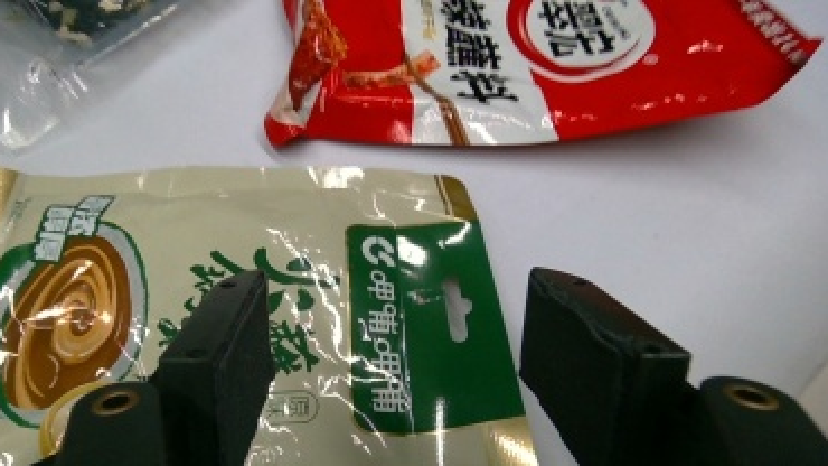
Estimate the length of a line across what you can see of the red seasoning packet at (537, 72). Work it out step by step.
Actual size ≈ 19.1 cm
Opposite edges: (289, 72), (793, 72)
Apparent size = 793 - 289 = 504 px
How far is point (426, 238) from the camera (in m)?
0.172
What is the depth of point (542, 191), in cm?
19.2
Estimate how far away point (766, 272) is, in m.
0.176
